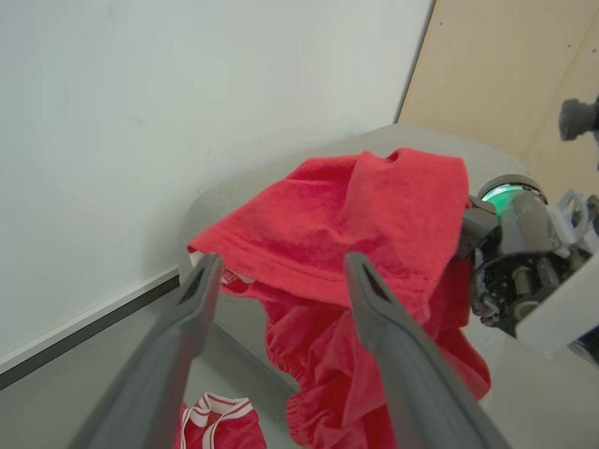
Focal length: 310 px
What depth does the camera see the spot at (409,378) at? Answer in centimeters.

6.3cm

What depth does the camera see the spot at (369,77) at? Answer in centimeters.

126.3cm

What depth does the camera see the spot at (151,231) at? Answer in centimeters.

66.6cm

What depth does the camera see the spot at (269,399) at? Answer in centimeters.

59.5cm

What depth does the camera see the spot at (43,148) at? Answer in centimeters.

43.0cm

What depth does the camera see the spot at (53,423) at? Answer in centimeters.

47.5cm

